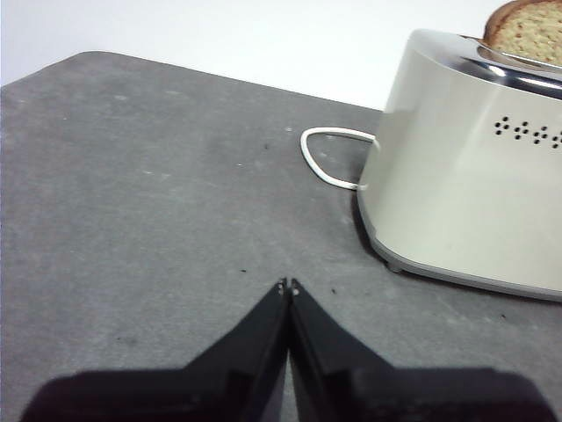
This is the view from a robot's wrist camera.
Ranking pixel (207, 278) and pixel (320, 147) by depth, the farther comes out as pixel (320, 147).
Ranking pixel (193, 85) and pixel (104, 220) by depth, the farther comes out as pixel (193, 85).
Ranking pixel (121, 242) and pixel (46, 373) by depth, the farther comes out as pixel (121, 242).
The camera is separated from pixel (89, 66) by 63 cm.
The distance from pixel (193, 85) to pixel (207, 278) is 44 cm.
